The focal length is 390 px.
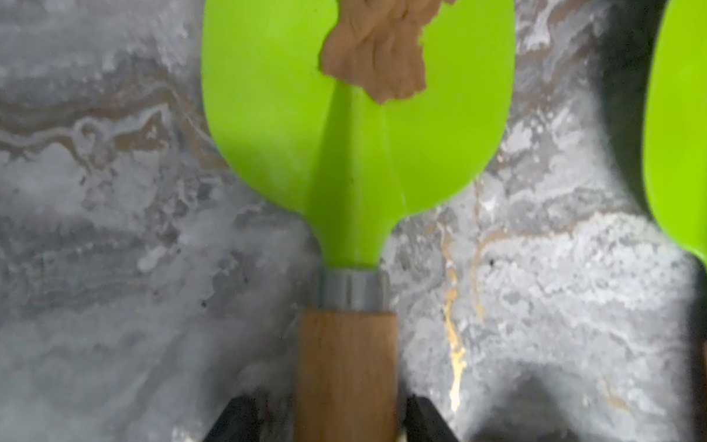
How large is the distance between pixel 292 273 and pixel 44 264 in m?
0.058

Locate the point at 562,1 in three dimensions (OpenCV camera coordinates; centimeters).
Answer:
(5.3, -5.3, 10.0)

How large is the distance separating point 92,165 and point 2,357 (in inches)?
1.86

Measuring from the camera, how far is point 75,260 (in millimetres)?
91

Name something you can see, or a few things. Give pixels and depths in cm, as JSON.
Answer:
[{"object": "table", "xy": [26, 172], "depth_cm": 8.8}, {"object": "green trowel", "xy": [358, 185], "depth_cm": 8.8}]

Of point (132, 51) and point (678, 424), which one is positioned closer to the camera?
point (132, 51)

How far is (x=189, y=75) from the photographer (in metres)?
0.091

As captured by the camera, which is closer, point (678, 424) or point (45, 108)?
point (45, 108)

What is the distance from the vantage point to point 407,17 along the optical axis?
0.087 metres

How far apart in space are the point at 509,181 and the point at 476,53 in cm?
3.1

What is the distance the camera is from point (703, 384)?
110 millimetres

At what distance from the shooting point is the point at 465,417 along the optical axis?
0.340ft

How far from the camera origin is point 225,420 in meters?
0.086

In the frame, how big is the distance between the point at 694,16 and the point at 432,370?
0.099m

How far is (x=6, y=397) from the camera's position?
0.298ft

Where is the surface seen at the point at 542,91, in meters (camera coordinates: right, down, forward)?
(0.048, -0.031, 0.101)

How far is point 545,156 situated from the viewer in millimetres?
102
